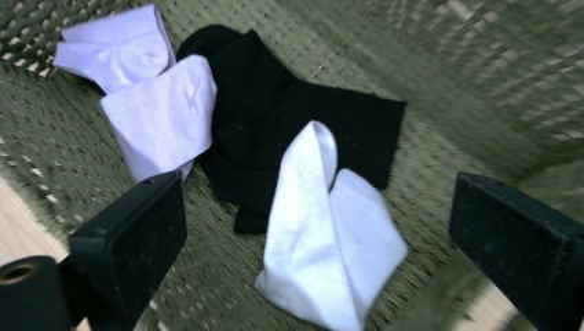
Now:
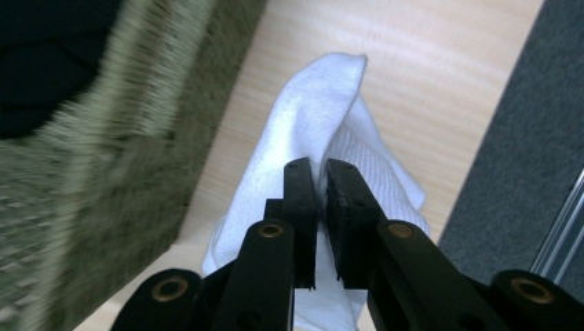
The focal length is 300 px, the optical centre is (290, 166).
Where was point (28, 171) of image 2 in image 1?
[237, 261]
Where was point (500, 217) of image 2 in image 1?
out of view
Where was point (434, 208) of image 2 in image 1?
out of view
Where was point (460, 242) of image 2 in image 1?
out of view
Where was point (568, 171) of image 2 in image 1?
out of view
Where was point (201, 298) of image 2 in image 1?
on the gripper
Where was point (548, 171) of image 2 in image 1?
out of view
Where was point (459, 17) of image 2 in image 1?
out of view
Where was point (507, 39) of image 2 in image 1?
out of view
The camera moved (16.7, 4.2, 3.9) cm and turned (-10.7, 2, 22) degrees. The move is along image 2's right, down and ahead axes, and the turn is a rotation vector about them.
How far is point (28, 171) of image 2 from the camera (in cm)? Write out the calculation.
Match in image 1: (237, 261)
Lens distortion: small
Without the rotation = (237, 261) rotated by (10.7, -2, -22) degrees = (257, 218)
Disparity in x = 257 − 28 = 229 px
Pixels from centre = 257 − 290 = -33 px
Depth = (focal length × move right − pixels from centre × move ahead) / disparity = (300 × 16.7 − (-33) × 3.9) / 229 = (5010 − (-128.7)) / 229 = 5138.7 / 229 = 22.4 cm
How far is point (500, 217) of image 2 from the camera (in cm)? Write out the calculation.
Match in image 1: out of view, so can't triangulate
Depth ≈ 80.5 cm
